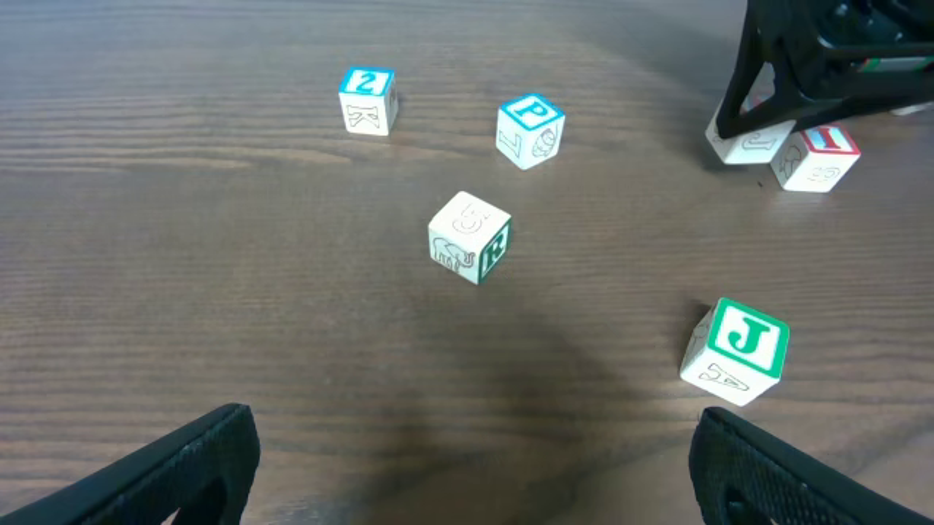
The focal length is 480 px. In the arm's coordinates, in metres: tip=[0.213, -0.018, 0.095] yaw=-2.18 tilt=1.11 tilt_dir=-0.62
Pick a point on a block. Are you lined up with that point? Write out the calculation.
Block: pixel (747, 143)
Where the gripper would land, going straight down: (459, 521)
Gap right in the picture ≈ 0.157 m
Gap up in the picture ≈ 0.184 m
Picture right, in the arm's axes = (cos(yaw), sin(yaw)) = (cos(-2.18), sin(-2.18)) = (-0.572, -0.820)
Picture up, in the arm's axes = (-sin(yaw), cos(yaw)) = (0.820, -0.572)
Move = gap right × picture right + gap up × picture up = 0.157 × (-0.572, -0.820) + 0.184 × (0.820, -0.572) = (0.061, -0.234) m
Target = tip + move = (0.213, -0.018) + (0.061, -0.234) = (0.274, -0.252) m
Length of the move = √(0.061² + (-0.234)²) = 0.242 m
Lined up (within 0.02 m)? 0.242 ≥ 0.02, so no
